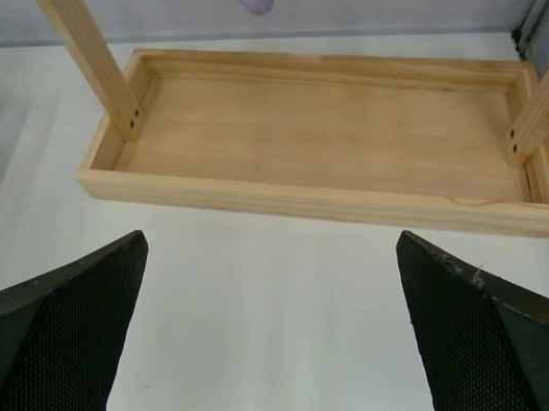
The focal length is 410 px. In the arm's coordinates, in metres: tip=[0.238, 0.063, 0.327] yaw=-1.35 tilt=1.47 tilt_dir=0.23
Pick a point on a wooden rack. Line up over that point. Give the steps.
Wooden rack: pixel (413, 143)
Spot straight below the gripper: (301, 378)
Error right in the picture ~ 0.158 m
Error up in the picture ~ 0.283 m
Picture right, in the arm's axes = (cos(yaw), sin(yaw)) = (cos(-1.35), sin(-1.35)) = (0.219, -0.976)
Picture up, in the arm's axes = (-sin(yaw), cos(yaw)) = (0.976, 0.219)
Move = error right * picture right + error up * picture up = 0.158 * (0.219, -0.976) + 0.283 * (0.976, 0.219) = (0.311, -0.092) m
Target = tip + move = (0.238, 0.063) + (0.311, -0.092) = (0.549, -0.029) m
Length of the move = sqrt(0.311**2 + (-0.092)**2) = 0.324 m
Lined up before moving (within 0.02 m)? 0.324 >= 0.02, so no
